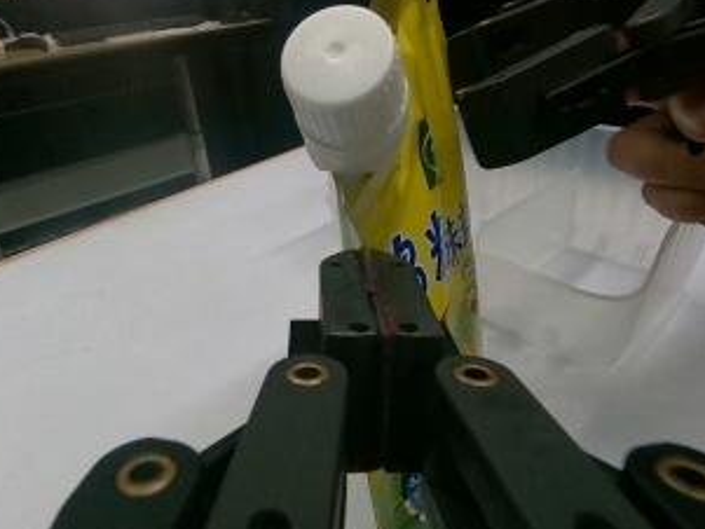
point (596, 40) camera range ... 0.142 m
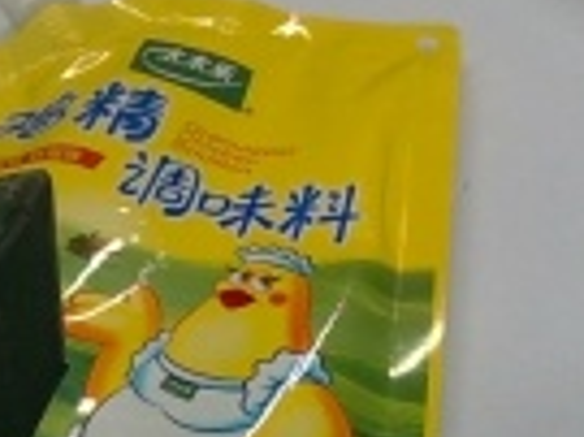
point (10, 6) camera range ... 0.287 m
